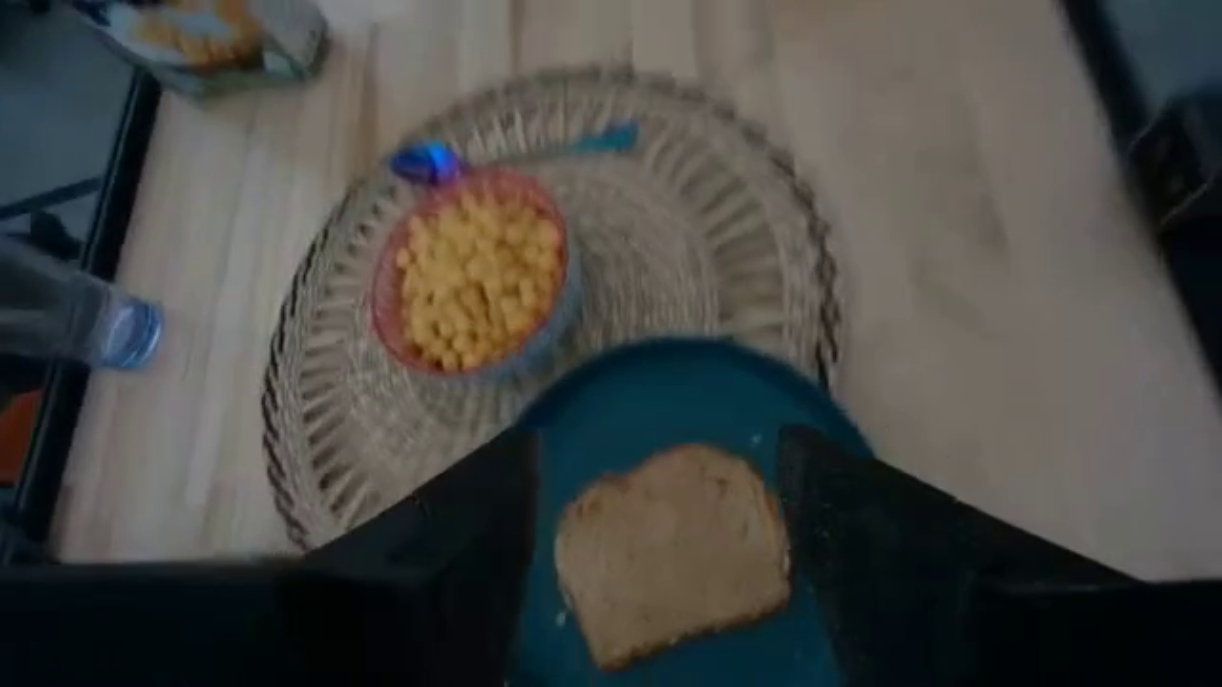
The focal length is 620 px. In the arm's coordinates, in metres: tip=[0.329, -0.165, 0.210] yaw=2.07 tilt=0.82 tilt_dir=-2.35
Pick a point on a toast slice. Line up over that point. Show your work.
Toast slice: at (673, 546)
Spot straight below the gripper: (765, 561)
Error right in the image ≈ -0.043 m
Error up in the image ≈ 0.007 m
Image right, in the arm's axes = (cos(yaw), sin(yaw)) = (cos(2.07), sin(2.07)) = (-0.479, 0.878)
Image up, in the arm's axes = (-sin(yaw), cos(yaw)) = (-0.878, -0.479)
Move = error right × image right + error up × image up = -0.043 × (-0.479, 0.878) + 0.007 × (-0.878, -0.479) = (0.014, -0.041) m
New position = tip + move = (0.329, -0.165) + (0.014, -0.041) = (0.343, -0.206) m
Length of the move = √(0.014² + (-0.041)²) = 0.043 m
Already lined up (within 0.02 m)? 0.043 ≥ 0.02, so no
